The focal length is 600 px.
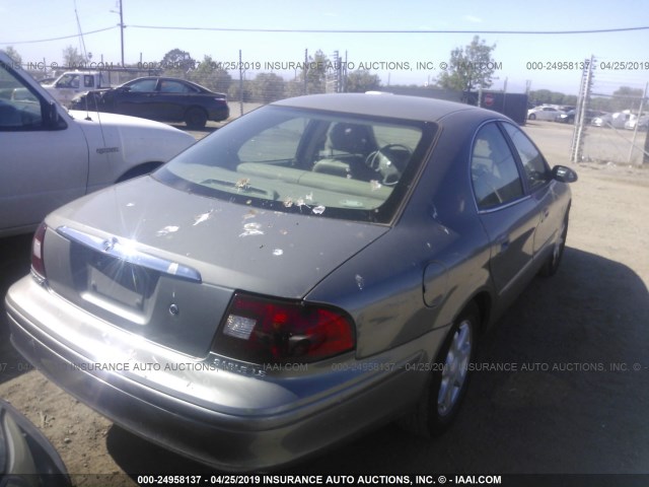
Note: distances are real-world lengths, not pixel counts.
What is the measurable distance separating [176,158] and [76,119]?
210 centimetres

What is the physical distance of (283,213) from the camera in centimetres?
270

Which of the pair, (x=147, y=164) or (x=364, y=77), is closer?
(x=147, y=164)

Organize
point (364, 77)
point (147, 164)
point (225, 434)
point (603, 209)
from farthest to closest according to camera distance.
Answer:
point (364, 77) > point (603, 209) > point (147, 164) > point (225, 434)

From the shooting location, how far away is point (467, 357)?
3.23 m

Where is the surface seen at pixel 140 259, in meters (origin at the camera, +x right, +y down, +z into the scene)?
(-0.71, 0.06, 2.33)

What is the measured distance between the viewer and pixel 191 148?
141 inches

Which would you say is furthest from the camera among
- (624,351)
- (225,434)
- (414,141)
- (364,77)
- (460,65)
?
(460,65)

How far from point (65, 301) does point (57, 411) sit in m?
0.77

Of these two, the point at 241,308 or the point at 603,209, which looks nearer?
the point at 241,308

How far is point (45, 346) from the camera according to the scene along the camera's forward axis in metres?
2.58

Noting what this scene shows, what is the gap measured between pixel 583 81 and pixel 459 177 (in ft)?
42.8

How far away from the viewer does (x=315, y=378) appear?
7.04 feet

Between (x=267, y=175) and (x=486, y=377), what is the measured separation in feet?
6.01

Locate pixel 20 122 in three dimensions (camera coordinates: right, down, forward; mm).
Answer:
(-2361, -942, 4656)

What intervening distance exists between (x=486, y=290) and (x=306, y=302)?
1390 millimetres

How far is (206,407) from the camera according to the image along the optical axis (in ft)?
6.79

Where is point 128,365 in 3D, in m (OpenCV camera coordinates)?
(-0.74, 0.46, 2.27)

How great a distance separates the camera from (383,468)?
9.12 feet

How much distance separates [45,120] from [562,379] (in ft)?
13.9

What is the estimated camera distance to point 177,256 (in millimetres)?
2289

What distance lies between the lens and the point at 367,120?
11.0 ft

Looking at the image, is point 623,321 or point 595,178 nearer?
point 623,321
